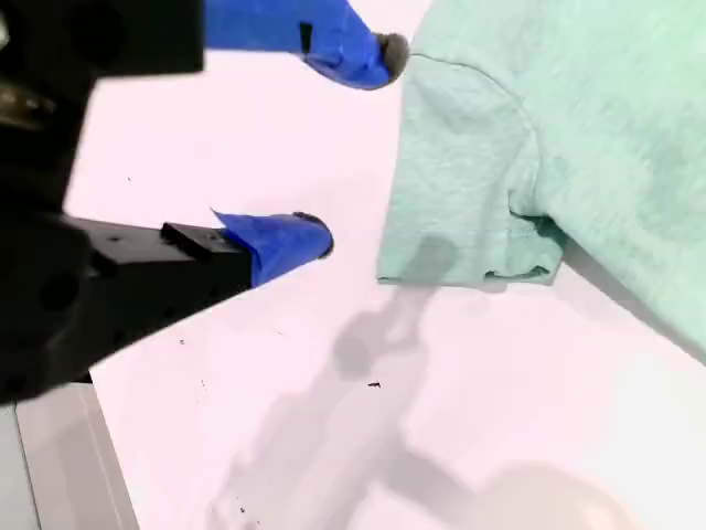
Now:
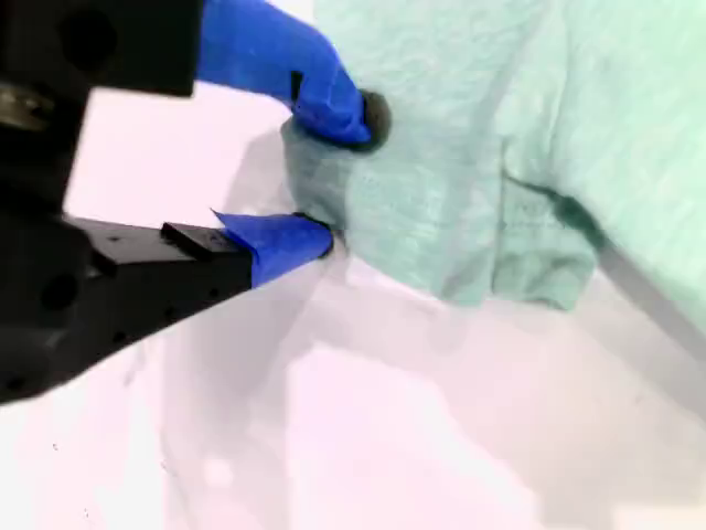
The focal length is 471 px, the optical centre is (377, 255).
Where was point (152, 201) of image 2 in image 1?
[280, 194]
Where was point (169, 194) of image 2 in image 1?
[293, 188]
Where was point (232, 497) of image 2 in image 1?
[305, 377]
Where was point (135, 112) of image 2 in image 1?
[279, 143]
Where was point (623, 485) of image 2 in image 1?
[556, 299]
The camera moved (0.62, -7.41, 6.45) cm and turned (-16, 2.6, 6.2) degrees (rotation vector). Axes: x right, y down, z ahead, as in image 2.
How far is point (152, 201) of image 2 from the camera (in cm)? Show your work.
Match in image 1: (280, 194)
Lens distortion: small
With the camera's turn undone = (280, 194) rotated by (16, -2.6, -6.2) degrees = (235, 64)
Shift in y = 64 - 201 = -137 px
Pixels from centre = 64 - 255 = -191 px
Depth = (focal length * move down - pixels from centre * move ahead) / shift = (471 * (-7.41) - (-191) * 6.45) / (-137) = (-3490.11 - (-1231.95)) / (-137) = -2258.16 / (-137) = 16.5 cm
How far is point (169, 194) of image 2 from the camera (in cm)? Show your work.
Match in image 1: (293, 188)
Lens distortion: small
With the camera's turn undone = (293, 188) rotated by (16, -2.6, -6.2) degrees = (248, 55)
Shift in y = 55 - 194 = -139 px
Pixels from centre = 55 - 255 = -200 px
Depth = (focal length * move down - pixels from centre * move ahead) / shift = (471 * (-7.41) - (-200) * 6.45) / (-139) = (-3490.11 - (-1290)) / (-139) = -2200.11 / (-139) = 15.8 cm
